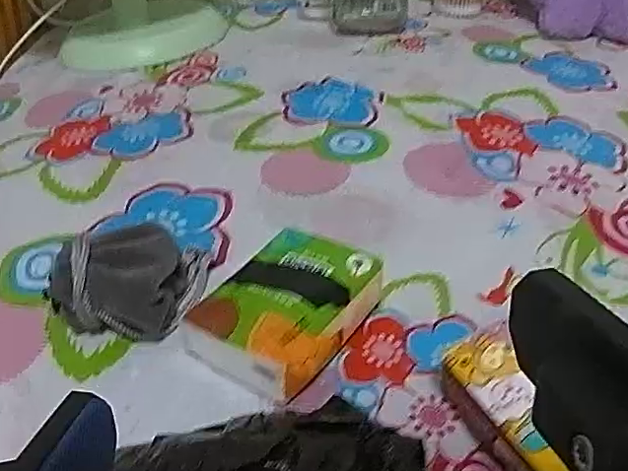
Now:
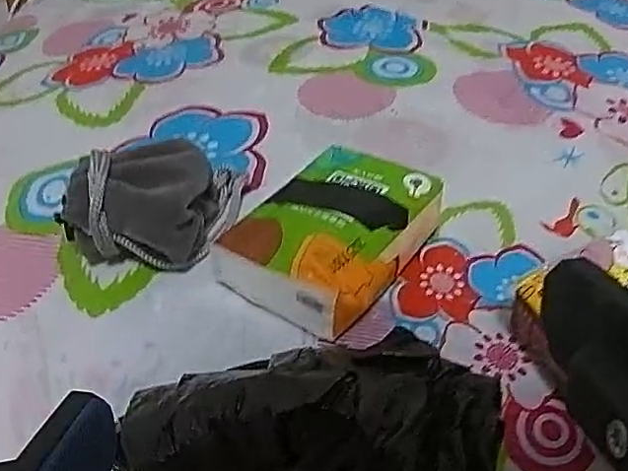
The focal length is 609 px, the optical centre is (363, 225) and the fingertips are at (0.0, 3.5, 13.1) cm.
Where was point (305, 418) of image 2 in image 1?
out of view
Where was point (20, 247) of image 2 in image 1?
[11, 317]
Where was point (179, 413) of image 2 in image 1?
[152, 468]
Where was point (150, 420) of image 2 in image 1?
out of view
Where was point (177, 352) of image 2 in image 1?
[152, 414]
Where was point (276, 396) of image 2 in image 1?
[229, 456]
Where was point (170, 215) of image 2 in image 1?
[143, 294]
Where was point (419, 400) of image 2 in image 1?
[350, 458]
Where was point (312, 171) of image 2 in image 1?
[267, 253]
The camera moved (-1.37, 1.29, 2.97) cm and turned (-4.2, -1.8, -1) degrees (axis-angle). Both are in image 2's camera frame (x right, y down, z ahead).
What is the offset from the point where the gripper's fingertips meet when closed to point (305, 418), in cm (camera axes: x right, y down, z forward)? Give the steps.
In image 1: out of view, so can't triangulate
Estimated depth: about 13.6 cm
Right of the camera: about -1.3 cm
Down from the camera: about 4.5 cm
Offset = (right, down, depth) - fingertips = (-1.3, 4.5, 13.6) - (0.0, 3.5, 13.1) = (-1.3, 1.0, 0.5) cm
Between the fingers? maybe
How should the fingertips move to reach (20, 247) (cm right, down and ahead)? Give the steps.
In image 1: (11, 317)
Lens distortion: too large to triangulate
Estimated depth: about 23.2 cm
Right of the camera: about -14.8 cm
Down from the camera: about 1.0 cm
Offset = (right, down, depth) - fingertips = (-14.8, 1.0, 23.2) - (0.0, 3.5, 13.1) = (-14.8, -2.5, 10.1) cm
Between the fingers? no
